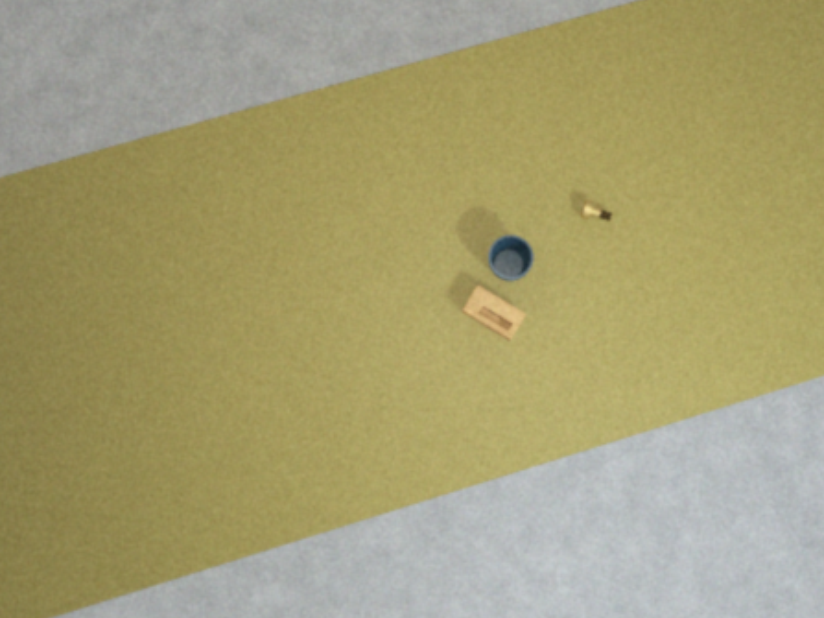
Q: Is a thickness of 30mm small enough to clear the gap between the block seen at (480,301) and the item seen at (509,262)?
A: No
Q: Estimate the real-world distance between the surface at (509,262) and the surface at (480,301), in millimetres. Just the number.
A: 65
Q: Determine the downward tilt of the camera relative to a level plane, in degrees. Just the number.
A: 82
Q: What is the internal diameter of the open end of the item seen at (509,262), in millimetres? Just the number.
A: 46
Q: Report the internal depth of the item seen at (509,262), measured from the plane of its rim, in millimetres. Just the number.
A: 41
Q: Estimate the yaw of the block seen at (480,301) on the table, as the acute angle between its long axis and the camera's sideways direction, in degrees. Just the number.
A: 32
